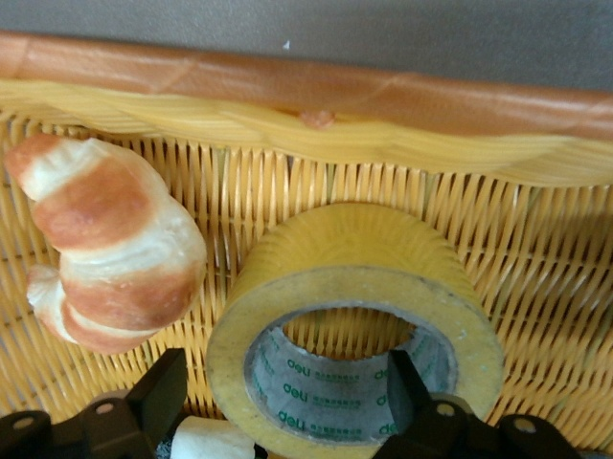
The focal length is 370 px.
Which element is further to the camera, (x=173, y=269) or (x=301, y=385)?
(x=301, y=385)

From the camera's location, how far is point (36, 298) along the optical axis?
168 millimetres

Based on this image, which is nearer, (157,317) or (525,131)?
(525,131)

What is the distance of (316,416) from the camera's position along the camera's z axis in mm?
173

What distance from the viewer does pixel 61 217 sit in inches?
4.89

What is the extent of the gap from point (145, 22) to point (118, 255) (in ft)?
0.291

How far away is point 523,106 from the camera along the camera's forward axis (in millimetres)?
83

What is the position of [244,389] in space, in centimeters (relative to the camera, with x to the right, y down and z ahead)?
(-2.6, 6.3, 15.0)

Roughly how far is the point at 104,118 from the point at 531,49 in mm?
154

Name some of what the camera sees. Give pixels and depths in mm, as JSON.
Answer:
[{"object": "croissant", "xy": [110, 244], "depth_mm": 127}]

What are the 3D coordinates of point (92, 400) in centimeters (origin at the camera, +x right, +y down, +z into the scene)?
(-13.4, 10.3, 22.8)

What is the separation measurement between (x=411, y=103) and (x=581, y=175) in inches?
3.21

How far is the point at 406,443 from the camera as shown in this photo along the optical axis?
8.5 centimetres

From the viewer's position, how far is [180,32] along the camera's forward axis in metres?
0.140

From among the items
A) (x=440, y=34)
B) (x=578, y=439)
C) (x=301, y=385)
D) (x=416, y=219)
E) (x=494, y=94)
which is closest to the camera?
(x=494, y=94)

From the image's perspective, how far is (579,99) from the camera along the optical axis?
0.081 meters

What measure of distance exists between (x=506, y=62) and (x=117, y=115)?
0.138 meters

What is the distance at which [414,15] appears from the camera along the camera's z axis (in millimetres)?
130
